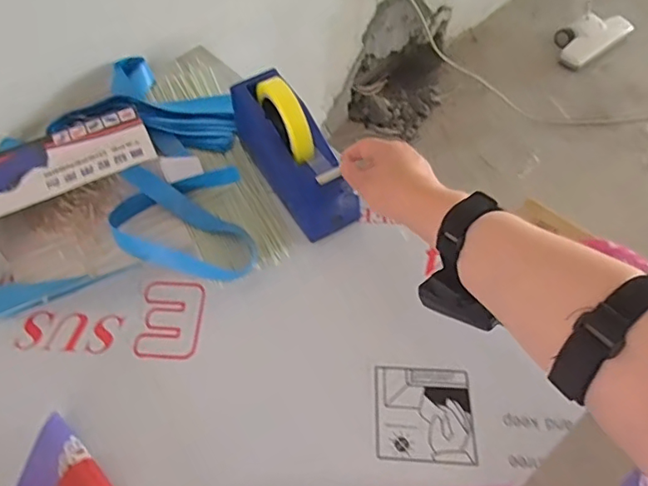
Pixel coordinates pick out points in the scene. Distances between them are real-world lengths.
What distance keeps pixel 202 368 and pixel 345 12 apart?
2.649ft

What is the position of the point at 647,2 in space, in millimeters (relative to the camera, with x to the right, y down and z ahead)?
(801, -594, 1366)

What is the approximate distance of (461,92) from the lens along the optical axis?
4.471ft

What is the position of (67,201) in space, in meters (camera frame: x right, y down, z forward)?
(-0.324, -0.052, 0.680)

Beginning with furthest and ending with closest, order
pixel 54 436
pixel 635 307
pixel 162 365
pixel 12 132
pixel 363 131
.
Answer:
pixel 363 131 > pixel 12 132 > pixel 162 365 > pixel 54 436 > pixel 635 307

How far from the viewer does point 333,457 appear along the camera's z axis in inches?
23.26

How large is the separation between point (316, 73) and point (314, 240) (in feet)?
1.991

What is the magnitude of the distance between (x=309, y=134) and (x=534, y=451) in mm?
387

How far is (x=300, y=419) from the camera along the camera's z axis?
596 mm

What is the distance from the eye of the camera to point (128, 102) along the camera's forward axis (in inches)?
29.42

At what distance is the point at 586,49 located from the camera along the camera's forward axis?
1379 millimetres

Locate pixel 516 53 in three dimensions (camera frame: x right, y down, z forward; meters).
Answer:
(0.499, -0.491, 1.424)

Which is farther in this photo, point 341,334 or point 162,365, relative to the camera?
point 341,334

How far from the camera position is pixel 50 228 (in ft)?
2.165

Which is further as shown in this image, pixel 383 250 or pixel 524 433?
pixel 383 250

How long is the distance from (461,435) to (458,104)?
3.273ft

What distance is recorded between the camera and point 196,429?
0.542m

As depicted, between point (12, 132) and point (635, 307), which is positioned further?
point (12, 132)

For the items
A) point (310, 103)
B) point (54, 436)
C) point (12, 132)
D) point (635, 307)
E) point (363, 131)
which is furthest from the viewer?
point (363, 131)

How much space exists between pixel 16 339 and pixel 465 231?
0.488 metres

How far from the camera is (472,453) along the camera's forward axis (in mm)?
508

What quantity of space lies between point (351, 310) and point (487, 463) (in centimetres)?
22.2

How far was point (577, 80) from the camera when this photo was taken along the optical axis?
139.2cm
